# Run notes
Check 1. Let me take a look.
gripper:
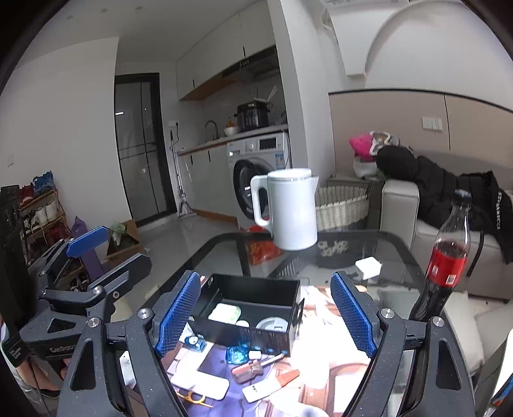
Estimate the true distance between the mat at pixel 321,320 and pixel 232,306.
0.165 metres

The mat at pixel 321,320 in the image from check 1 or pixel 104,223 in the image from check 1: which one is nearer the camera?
The mat at pixel 321,320 in the image from check 1

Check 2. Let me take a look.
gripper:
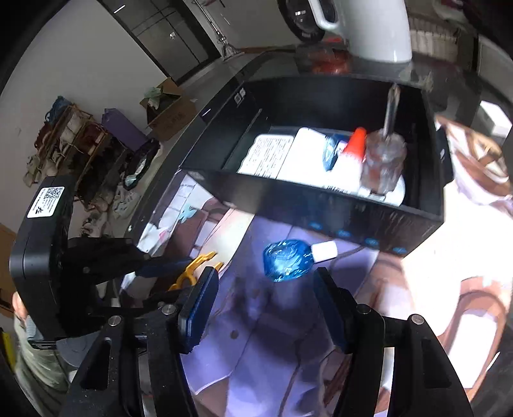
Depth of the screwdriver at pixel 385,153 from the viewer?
0.092 metres

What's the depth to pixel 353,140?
0.133 metres

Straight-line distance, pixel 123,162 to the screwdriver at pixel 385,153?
1.675 metres

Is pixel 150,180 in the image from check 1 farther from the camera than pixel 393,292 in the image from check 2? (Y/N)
Y

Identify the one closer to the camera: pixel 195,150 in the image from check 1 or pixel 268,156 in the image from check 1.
Pixel 268,156 in the image from check 1

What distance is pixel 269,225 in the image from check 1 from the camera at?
0.628 metres

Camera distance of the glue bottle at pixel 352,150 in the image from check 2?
0.130 metres

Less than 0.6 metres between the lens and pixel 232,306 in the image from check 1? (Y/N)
Y

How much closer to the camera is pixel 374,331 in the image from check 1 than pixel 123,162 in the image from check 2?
1.127 metres

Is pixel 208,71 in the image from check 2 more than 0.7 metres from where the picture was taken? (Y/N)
Y

